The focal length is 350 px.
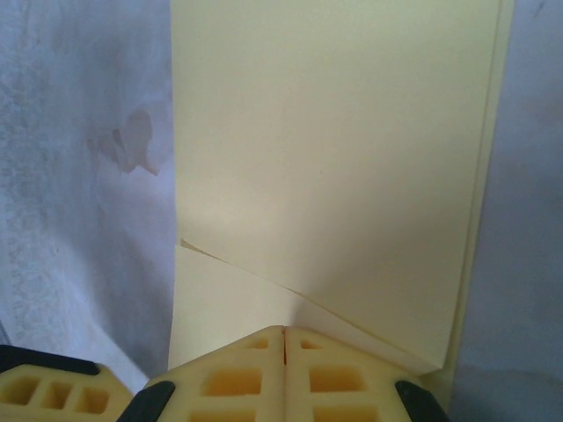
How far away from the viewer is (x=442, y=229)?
6.5 centimetres

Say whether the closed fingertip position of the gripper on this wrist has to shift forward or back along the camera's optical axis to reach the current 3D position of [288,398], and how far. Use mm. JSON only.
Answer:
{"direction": "back", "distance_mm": 34}

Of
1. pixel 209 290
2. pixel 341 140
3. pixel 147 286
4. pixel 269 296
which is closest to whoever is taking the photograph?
pixel 341 140

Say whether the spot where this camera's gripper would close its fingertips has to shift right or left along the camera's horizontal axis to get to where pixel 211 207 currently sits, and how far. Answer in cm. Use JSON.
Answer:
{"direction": "left", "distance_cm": 2.4}

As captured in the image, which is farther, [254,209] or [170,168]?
[170,168]

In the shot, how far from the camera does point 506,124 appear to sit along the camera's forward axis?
5.6 centimetres

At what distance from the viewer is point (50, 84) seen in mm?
225

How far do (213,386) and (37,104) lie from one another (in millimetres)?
274

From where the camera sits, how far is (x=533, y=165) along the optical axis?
0.054 metres

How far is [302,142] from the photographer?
0.282 feet

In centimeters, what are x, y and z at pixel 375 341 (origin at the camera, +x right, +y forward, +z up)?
(2.1, 7.7, -2.8)

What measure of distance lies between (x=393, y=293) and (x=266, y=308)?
1.59 inches

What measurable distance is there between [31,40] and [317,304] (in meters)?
0.287

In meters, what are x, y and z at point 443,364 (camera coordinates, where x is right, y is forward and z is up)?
(0.032, 0.068, -0.029)

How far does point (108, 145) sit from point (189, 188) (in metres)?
0.074

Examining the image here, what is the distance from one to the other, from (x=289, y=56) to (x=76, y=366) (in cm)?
13.6

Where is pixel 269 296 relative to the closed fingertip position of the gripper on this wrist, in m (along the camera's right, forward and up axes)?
(-0.004, 0.006, 0.012)

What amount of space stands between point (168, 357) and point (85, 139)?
0.415 ft

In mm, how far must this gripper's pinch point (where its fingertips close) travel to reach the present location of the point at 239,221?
38

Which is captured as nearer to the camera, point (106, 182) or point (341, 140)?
point (341, 140)

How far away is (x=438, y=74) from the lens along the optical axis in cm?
6.3

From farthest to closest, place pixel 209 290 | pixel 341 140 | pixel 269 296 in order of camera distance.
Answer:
pixel 209 290
pixel 269 296
pixel 341 140

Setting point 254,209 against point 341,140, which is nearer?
point 341,140

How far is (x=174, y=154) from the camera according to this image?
128 mm

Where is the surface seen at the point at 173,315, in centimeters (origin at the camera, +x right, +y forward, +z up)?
(-4.4, 14.1, -4.1)

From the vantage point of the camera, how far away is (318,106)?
82mm

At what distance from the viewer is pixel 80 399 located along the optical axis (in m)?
0.123
